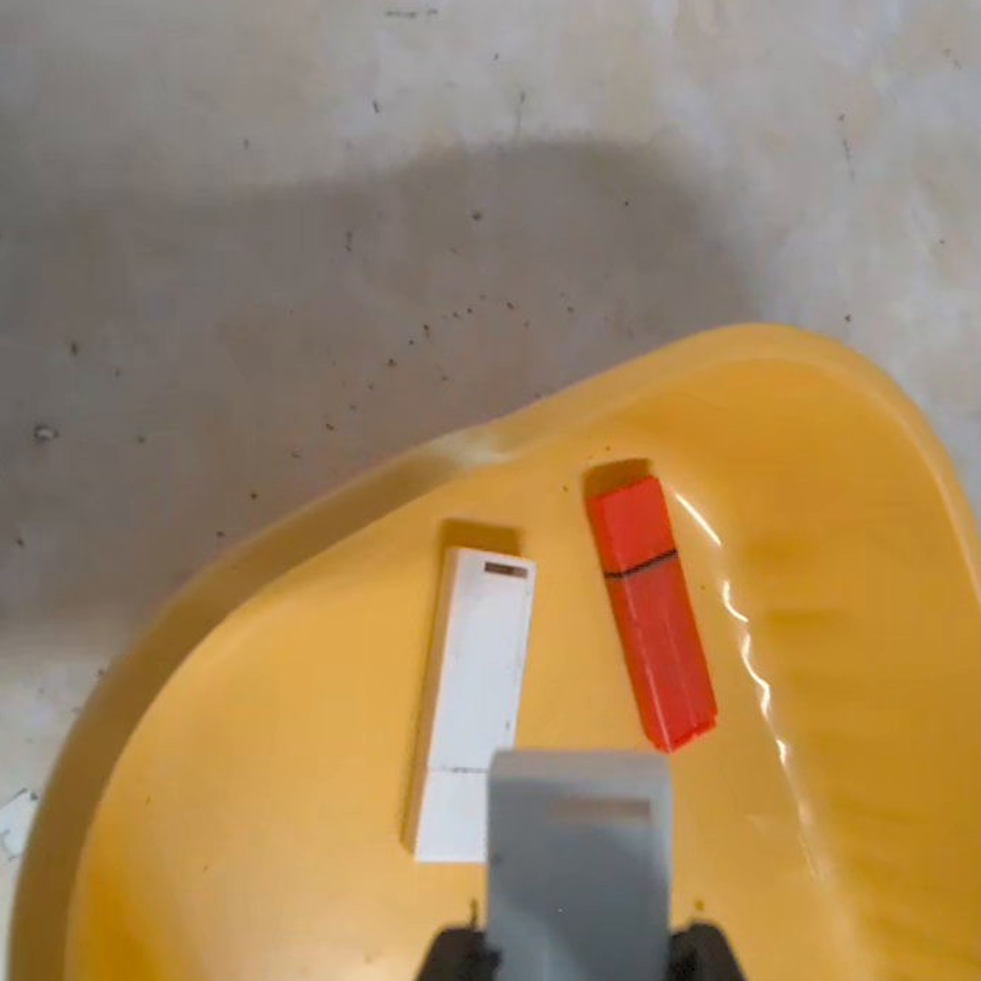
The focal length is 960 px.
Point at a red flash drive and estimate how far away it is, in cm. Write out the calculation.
Location: (660, 641)
Endpoints: (622, 488), (686, 742)
Size in the image = √((686 − 622)² + (742 − 488)²) = 262 px
Real size ≈ 5.6 cm
Depth = focal length × real size ÷ size in the image = 960 × 5.6 ÷ 262 = 20.5 cm
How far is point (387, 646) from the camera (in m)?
0.189
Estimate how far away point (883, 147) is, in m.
0.273
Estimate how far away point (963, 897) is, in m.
0.212
